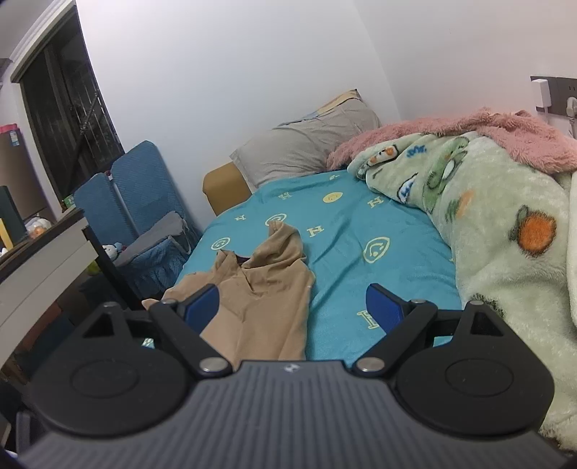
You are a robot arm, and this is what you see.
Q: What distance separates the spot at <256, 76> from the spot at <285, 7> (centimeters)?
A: 43.3 centimeters
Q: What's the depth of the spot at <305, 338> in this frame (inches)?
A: 14.4 inches
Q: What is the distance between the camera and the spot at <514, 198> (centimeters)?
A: 22.9 centimeters
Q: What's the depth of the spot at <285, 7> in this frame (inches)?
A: 41.7 inches
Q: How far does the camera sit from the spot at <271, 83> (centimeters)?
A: 122.9 centimeters
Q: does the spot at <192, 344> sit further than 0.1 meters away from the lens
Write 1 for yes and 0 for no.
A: 0
